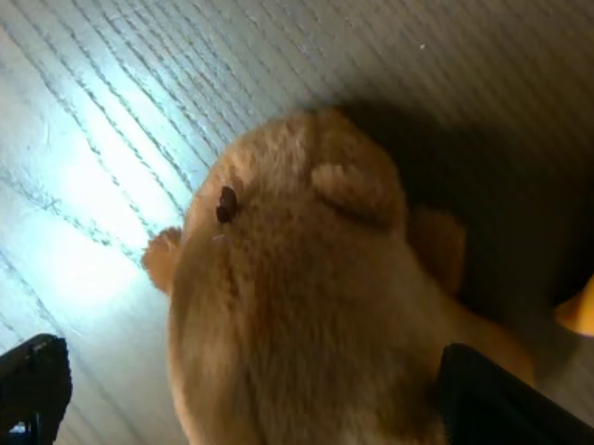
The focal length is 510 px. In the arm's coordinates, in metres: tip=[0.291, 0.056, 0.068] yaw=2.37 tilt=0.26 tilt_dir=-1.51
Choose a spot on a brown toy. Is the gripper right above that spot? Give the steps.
Brown toy: pixel (314, 318)
Spot straight below the gripper: (254, 363)
Offset right in the picture ≈ 0.011 m
Offset up in the picture ≈ 0.007 m
Picture right, in the arm's axes = (cos(yaw), sin(yaw)) = (cos(2.37), sin(2.37)) = (-0.717, 0.697)
Picture up, in the arm's axes = (-sin(yaw), cos(yaw)) = (-0.697, -0.717)
Move = offset right × picture right + offset up × picture up = 0.011 × (-0.717, 0.697) + 0.007 × (-0.697, -0.717) = (-0.013, 0.003) m
Target = tip + move = (0.291, 0.056) + (-0.013, 0.003) = (0.278, 0.059) m
Distance to move = √((-0.013)² + 0.003²) = 0.013 m
Lined up (within 0.02 m)? 0.013 < 0.02, so yes
